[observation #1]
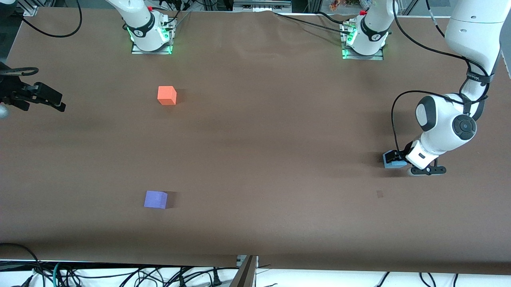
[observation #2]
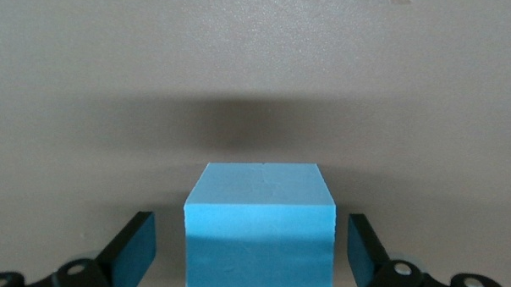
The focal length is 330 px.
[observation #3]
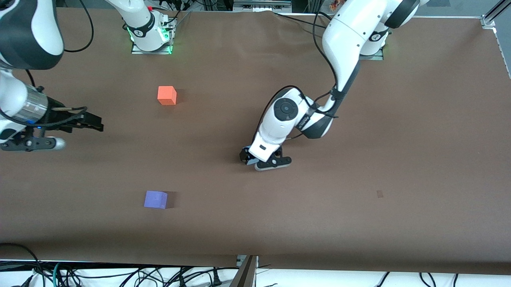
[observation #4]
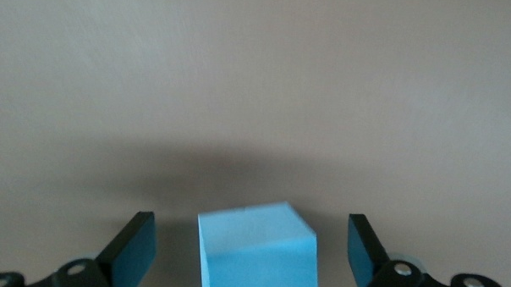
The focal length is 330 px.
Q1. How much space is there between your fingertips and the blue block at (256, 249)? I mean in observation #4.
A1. About 1.4 cm

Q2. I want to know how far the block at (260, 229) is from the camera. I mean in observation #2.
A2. About 13.1 cm

